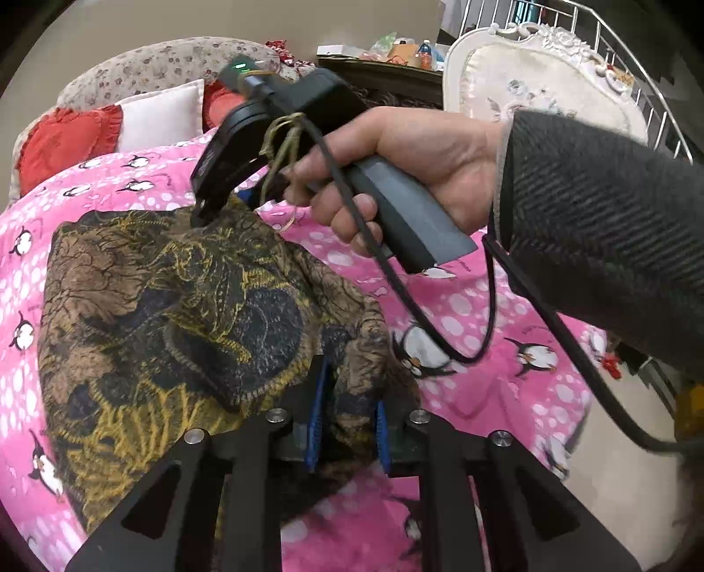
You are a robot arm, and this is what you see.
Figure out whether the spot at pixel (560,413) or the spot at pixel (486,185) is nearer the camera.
The spot at pixel (486,185) is closest.

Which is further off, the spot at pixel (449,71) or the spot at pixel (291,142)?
The spot at pixel (449,71), I'd say.

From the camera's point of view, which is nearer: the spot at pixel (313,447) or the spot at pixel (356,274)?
The spot at pixel (313,447) is closer.

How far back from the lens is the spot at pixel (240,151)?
Approximately 12.7 centimeters.

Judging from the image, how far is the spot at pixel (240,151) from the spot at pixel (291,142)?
Around 3.0 centimeters.

